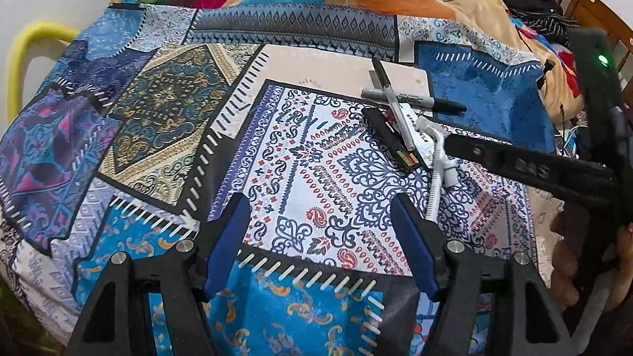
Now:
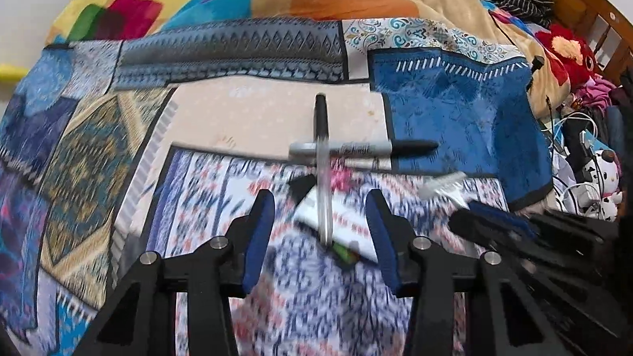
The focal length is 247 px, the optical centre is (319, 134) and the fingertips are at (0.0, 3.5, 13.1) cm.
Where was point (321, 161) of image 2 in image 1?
[387, 100]
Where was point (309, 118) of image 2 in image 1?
[372, 77]
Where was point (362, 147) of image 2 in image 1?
[413, 98]
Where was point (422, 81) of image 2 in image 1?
[455, 70]
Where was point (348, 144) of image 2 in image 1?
[403, 94]
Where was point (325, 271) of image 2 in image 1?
[387, 174]
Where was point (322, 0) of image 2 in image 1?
out of view
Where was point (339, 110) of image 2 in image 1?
[394, 75]
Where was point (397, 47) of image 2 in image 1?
[438, 42]
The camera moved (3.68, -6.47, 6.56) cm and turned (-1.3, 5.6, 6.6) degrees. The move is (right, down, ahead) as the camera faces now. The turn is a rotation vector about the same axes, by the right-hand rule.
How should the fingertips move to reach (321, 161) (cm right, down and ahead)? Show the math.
Match in image 1: (387, 100)
Lens distortion: small
Without the rotation = (387, 100) rotated by (1.3, -5.6, -6.6) degrees = (357, 89)
Parallax in y = 89 - 161 = -72 px
Pixels from centre = 89 - 134 = -45 px
Depth = (focal length × move down - pixels from centre × move ahead) / parallax = (247 × (-6.47) - (-45) × 6.56) / (-72) = (-1598.09 - (-295.2)) / (-72) = -1302.89 / (-72) = 18.1 cm
Right of the camera = (x - centre x) × depth / focal length = (321 - 319) × 18.1 / 247 = 0.1 cm
Down from the camera = (y - centre y) × depth / focal length = (161 - 134) × 18.1 / 247 = 2.0 cm
From the fingertips = (right, down, depth) - fingertips = (0.1, 2.0, 18.1) - (0.0, 3.5, 13.1) = (0.1, -1.5, 5.0) cm
Between the fingers? no
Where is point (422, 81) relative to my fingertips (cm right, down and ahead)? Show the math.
Match in image 1: (455, 70)
Lens distortion: too large to triangulate
Estimated depth ≈ 29.4 cm
Right of the camera ≈ 13.2 cm
Down from the camera ≈ -6.8 cm
From the fingertips = (right, down, depth) - fingertips = (13.2, -6.8, 29.4) - (0.0, 3.5, 13.1) = (13.2, -10.3, 16.3) cm
Between the fingers? no
